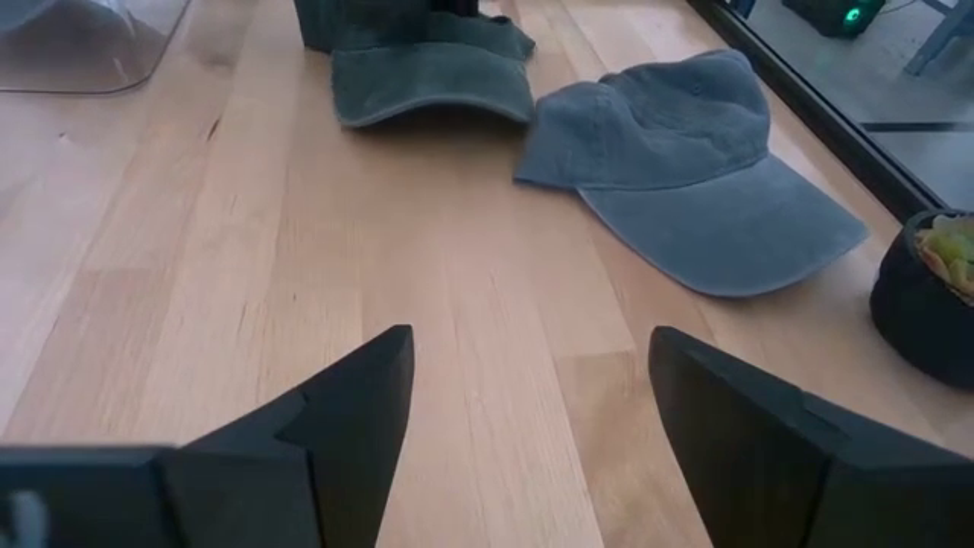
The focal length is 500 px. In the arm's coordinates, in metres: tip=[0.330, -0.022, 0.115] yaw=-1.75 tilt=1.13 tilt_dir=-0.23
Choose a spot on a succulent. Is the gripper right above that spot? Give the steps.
Succulent: at (945, 241)
Spot straight below the gripper: (478, 533)
Offset right in the image ≈ 0.220 m
Offset up in the image ≈ 0.118 m
Image right, in the arm's axes = (cos(yaw), sin(yaw)) = (cos(-1.75), sin(-1.75)) = (-0.178, -0.984)
Image up, in the arm's axes = (-sin(yaw), cos(yaw)) = (0.984, -0.178)
Move = offset right * image right + offset up * image up = 0.220 * (-0.178, -0.984) + 0.118 * (0.984, -0.178) = (0.077, -0.237) m
New position = tip + move = (0.330, -0.022) + (0.077, -0.237) = (0.407, -0.259) m
Distance to move = sqrt(0.077^2 + (-0.237)^2) = 0.249 m
Lined up (within 0.02 m)? 0.249 >= 0.02, so no
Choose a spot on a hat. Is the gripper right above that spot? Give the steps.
Hat: at (417, 55)
Spot straight below the gripper: (478, 533)
Offset right in the image ≈ -0.053 m
Offset up in the image ≈ 0.279 m
Image right, in the arm's axes = (cos(yaw), sin(yaw)) = (cos(-1.75), sin(-1.75)) = (-0.178, -0.984)
Image up, in the arm's axes = (-sin(yaw), cos(yaw)) = (0.984, -0.178)
Move = offset right * image right + offset up * image up = -0.053 * (-0.178, -0.984) + 0.279 * (0.984, -0.178) = (0.284, 0.002) m
New position = tip + move = (0.330, -0.022) + (0.284, 0.002) = (0.614, -0.020) m
Distance to move = sqrt(0.284^2 + 0.002^2) = 0.284 m
Lined up (within 0.02 m)? 0.284 >= 0.02, so no
